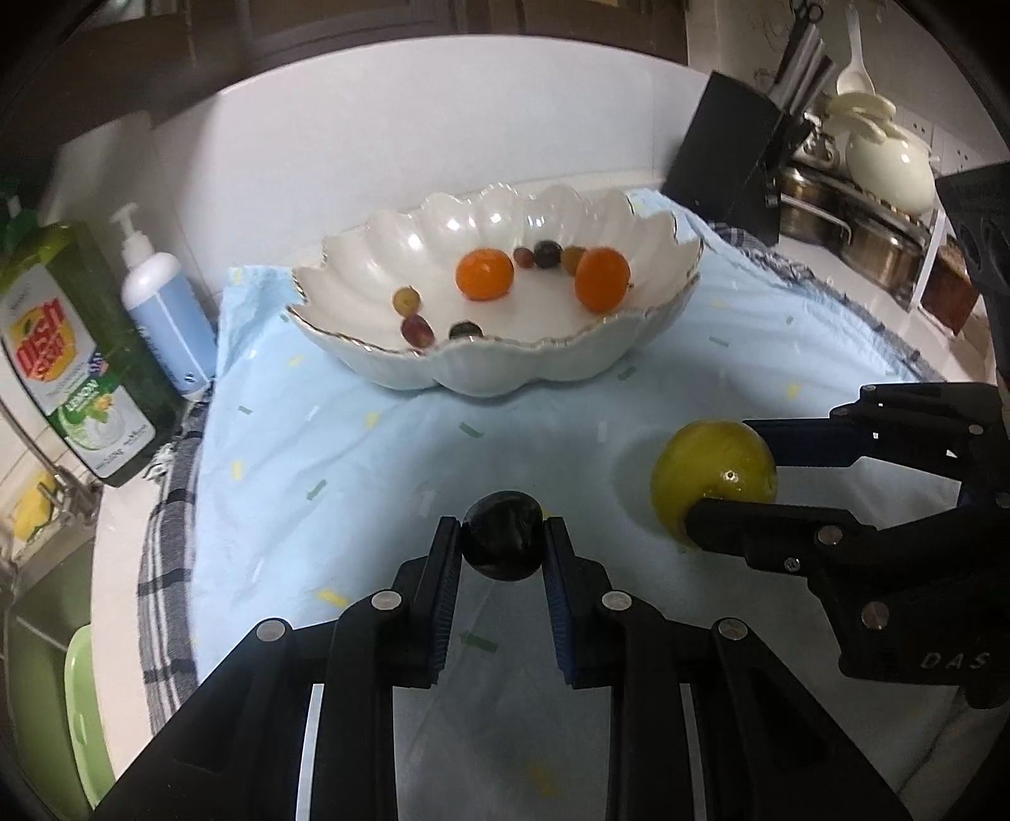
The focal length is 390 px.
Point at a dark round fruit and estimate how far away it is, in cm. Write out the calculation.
Location: (503, 540)
Edges: (502, 491), (502, 580)
Size in the image = 580 - 491 = 89 px
Actual size ~ 2.7 cm
Depth = focal length * actual size / size in the image = 390 * 2.7 / 89 = 11.8 cm
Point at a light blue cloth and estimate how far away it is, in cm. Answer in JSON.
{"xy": [327, 474], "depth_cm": 19.4}
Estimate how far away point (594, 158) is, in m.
0.398
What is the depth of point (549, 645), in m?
0.133
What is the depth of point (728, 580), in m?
0.139
